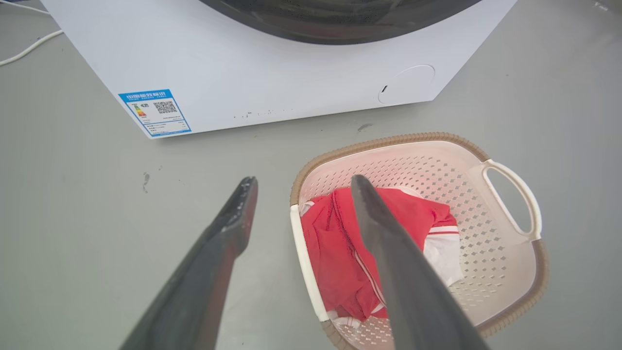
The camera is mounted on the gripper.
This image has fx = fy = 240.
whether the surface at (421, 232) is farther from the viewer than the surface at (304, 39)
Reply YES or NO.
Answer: YES
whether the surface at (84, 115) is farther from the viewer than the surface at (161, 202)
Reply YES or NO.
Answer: YES
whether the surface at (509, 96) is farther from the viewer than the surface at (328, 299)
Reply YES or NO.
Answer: YES
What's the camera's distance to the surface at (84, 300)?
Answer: Its depth is about 34.5 cm.
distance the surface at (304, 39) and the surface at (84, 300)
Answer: About 49.7 cm apart.
